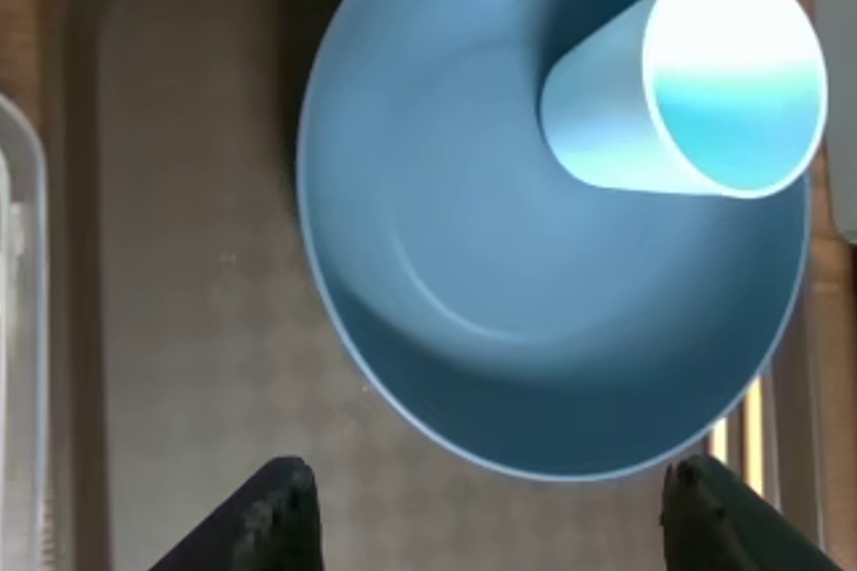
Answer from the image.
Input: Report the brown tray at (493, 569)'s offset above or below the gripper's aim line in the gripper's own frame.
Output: down: 7.6 in
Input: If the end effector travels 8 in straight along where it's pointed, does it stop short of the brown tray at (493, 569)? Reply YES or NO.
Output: NO
